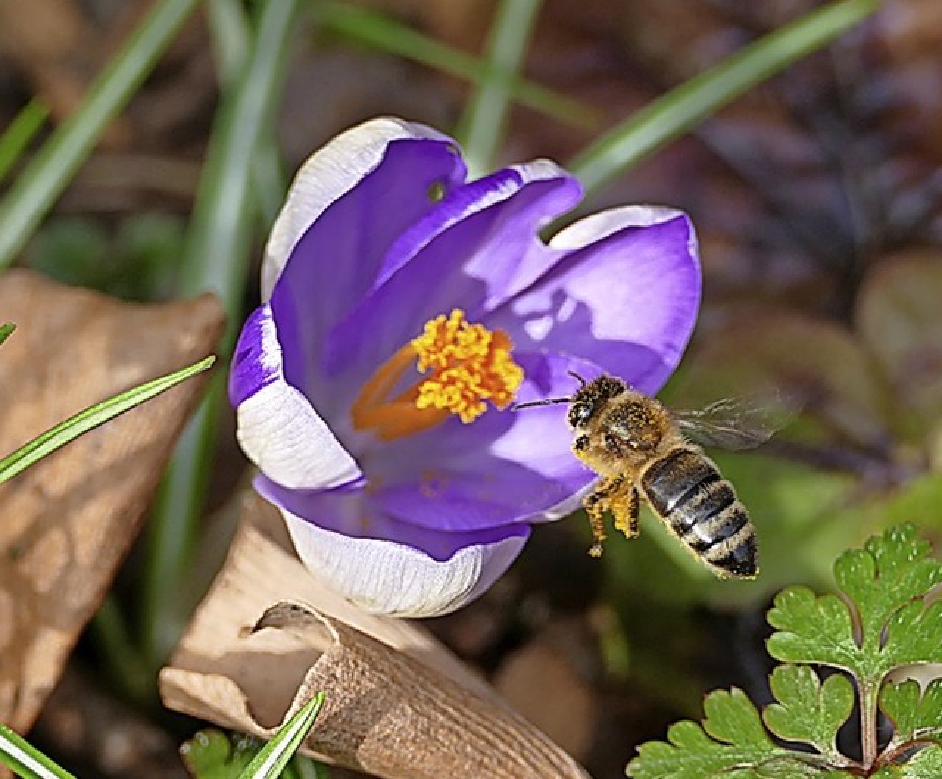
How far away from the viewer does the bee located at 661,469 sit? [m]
Looks like 0.115 meters.
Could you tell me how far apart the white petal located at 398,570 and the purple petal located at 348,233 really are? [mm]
Best guess: 20 millimeters.
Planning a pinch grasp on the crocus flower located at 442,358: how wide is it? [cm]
roughly 2.6 centimeters
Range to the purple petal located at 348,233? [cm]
Around 12.1 centimeters.
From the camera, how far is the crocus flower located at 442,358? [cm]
Maybe 12.0 centimeters.
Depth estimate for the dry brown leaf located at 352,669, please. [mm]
Roughly 110 millimeters from the viewpoint.
